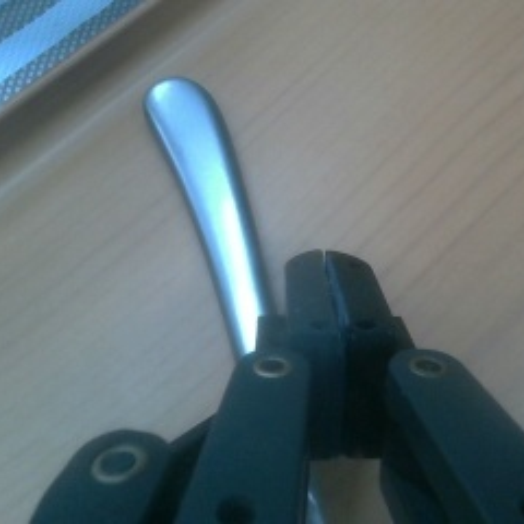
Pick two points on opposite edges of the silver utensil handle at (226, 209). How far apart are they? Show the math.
Physical size: about 1.4 cm
Edge pixels: (195, 221), (246, 202)
Size in the image = sqrt((246 - 195)^2 + (221 - 202)^2) = 54 px
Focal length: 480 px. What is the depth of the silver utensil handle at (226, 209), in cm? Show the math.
Distance from the camera = focal length * physical size / size in the image = 480 * 1.4 / 54 = 12.4 cm
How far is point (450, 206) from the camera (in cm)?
12.5
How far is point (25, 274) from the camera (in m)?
0.11
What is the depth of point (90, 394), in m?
0.11
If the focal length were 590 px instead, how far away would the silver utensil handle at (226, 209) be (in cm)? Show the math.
Distance from the camera = focal length * physical size / size in the image = 590 * 1.4 / 54 = 15.3 cm
